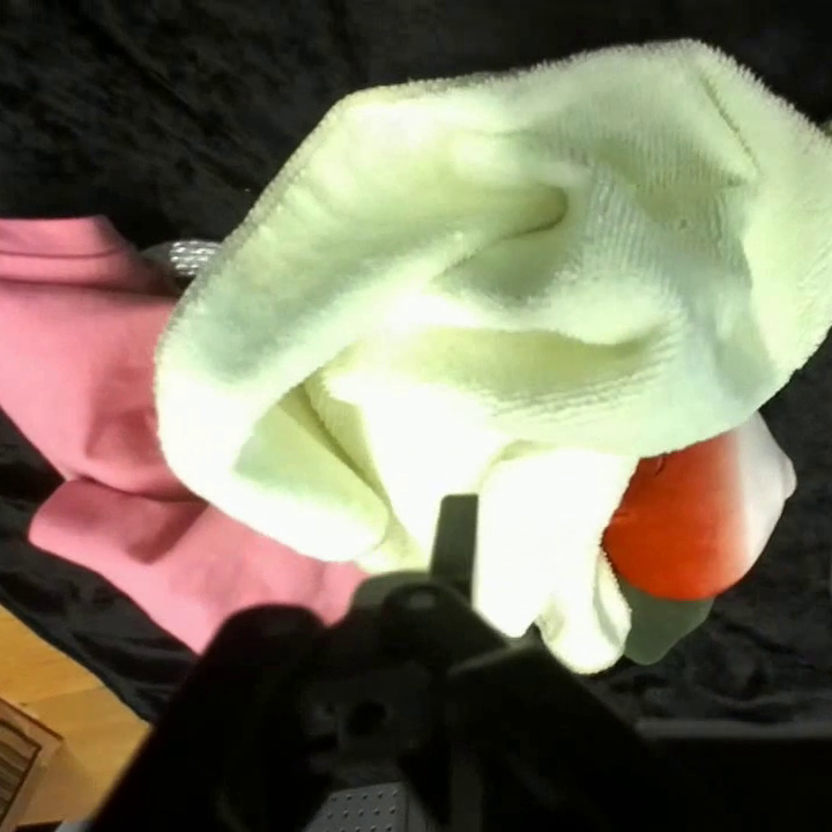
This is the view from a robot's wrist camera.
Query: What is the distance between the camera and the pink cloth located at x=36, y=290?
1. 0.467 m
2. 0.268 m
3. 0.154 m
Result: 2.
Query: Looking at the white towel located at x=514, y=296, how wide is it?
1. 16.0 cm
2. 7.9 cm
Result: 1.
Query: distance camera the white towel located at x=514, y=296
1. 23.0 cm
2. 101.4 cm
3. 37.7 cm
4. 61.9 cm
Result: 1.
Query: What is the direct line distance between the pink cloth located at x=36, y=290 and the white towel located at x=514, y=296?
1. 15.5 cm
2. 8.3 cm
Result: 1.
